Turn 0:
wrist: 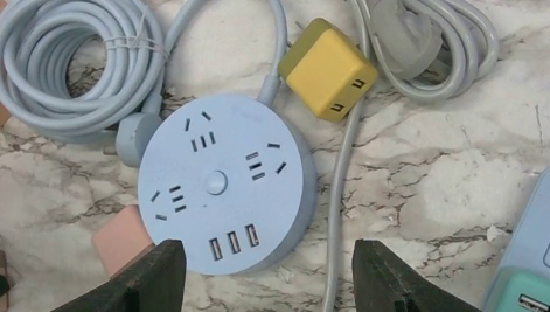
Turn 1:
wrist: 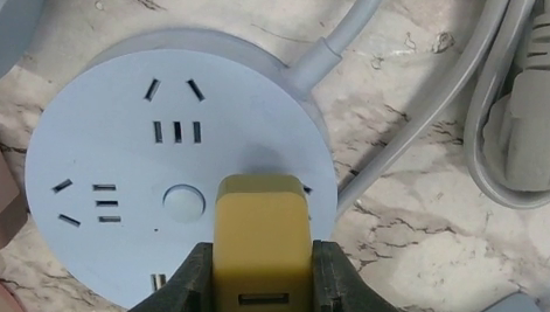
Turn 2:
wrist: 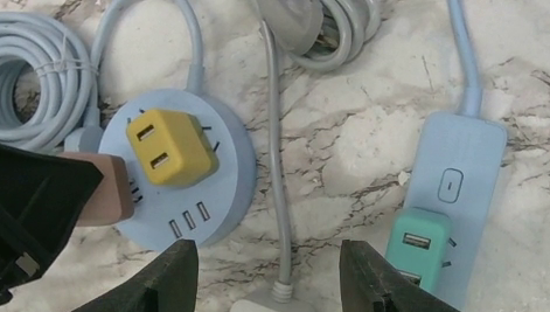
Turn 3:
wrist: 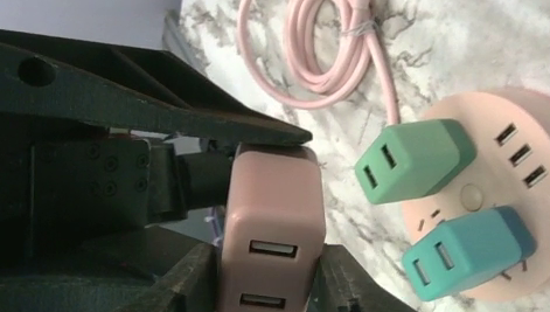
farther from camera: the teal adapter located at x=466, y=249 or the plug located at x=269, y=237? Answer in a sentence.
I'd go with the teal adapter.

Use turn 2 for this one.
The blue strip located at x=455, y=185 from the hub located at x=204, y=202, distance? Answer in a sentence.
I'd say 15.3 centimetres.

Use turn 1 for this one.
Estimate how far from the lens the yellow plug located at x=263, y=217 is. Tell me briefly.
13.8 centimetres or so.

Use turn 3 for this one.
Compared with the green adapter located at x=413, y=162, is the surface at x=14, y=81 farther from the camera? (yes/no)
no

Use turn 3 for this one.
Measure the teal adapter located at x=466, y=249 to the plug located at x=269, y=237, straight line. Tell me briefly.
Estimated: 11.4 centimetres.

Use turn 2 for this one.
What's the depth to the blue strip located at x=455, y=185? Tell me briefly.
Depth: 26.9 centimetres.

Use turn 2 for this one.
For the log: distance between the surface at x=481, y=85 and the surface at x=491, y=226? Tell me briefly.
Estimated: 8.1 centimetres.

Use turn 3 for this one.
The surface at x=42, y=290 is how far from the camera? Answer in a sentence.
That's 15.4 centimetres.

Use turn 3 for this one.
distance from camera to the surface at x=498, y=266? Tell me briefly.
About 21.4 centimetres from the camera.

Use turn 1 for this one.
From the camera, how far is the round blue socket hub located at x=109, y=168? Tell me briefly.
Depth: 16.7 centimetres.

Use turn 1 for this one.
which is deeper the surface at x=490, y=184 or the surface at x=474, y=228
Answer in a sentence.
I'd go with the surface at x=474, y=228.

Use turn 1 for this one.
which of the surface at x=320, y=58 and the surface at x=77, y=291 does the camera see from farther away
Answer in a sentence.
The surface at x=77, y=291 is deeper.

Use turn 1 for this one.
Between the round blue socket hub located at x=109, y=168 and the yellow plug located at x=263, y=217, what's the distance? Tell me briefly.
approx 6.0 centimetres

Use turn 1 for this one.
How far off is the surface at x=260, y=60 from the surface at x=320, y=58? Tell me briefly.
roughly 2.1 centimetres

